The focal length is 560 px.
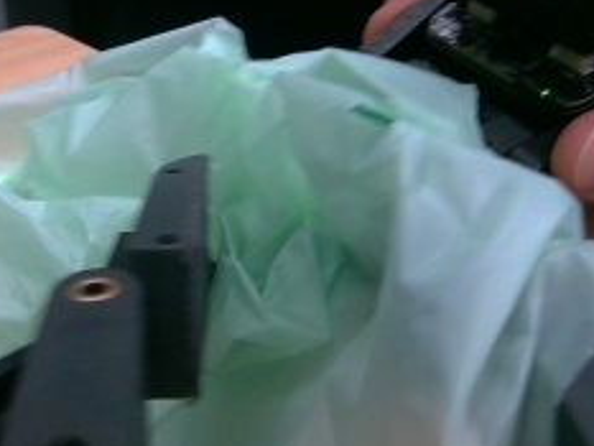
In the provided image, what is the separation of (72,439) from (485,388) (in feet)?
0.163

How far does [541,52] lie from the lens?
17.1 cm

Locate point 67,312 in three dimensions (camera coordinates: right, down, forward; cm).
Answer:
(-3.0, 1.2, 6.9)

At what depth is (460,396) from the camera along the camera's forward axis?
0.072 meters

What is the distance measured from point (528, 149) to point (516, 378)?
108mm

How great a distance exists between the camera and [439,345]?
76 millimetres

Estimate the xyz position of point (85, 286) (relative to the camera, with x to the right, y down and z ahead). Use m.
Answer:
(-0.030, 0.009, 0.075)

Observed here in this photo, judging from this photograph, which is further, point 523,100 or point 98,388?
point 523,100

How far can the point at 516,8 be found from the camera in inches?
6.64

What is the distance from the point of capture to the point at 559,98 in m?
0.162

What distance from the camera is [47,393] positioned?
0.057 meters

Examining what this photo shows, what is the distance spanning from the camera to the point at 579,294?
76 mm

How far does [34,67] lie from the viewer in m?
0.526

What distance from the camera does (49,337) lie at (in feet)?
0.213

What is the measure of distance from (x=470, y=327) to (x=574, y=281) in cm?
1.6

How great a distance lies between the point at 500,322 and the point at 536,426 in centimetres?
1.3

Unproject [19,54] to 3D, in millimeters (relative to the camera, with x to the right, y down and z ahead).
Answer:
(-288, -174, 539)

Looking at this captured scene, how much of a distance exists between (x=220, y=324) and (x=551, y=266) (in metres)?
0.062

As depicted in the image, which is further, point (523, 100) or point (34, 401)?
point (523, 100)
